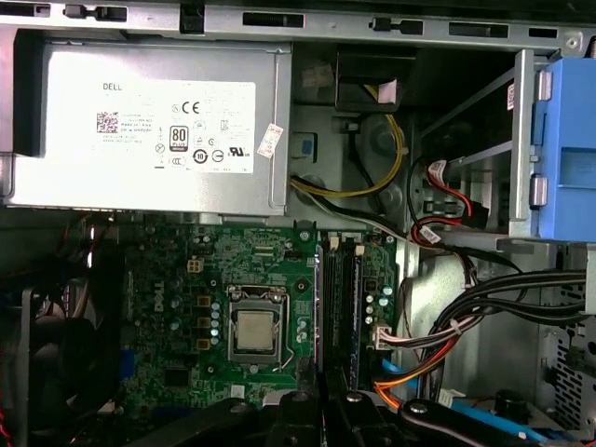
Question: In three-dimensional space, how far apart are pixel (81, 86) and pixel (206, 422)?
(A) 6 inches
(B) 3 inches
Answer: (A) 6 inches

Question: Which one's nearer, pixel (206, 422) or pixel (33, 172)?
(A) pixel (33, 172)
(B) pixel (206, 422)
Answer: (B) pixel (206, 422)

Question: Please verify whether the lens is less than 16 inches from pixel (69, 395).
(A) Yes
(B) No
Answer: (A) Yes

Question: please estimate depth for pixel (230, 14)
(A) 6 inches
(B) 3 inches
Answer: (A) 6 inches

Question: How far does the camera sit from pixel (399, 325)?
(A) 22 inches
(B) 13 inches
(C) 8 inches
Answer: (B) 13 inches

Question: Let me know the depth of pixel (81, 86).
(A) 7 inches
(B) 17 inches
(C) 11 inches
Answer: (A) 7 inches

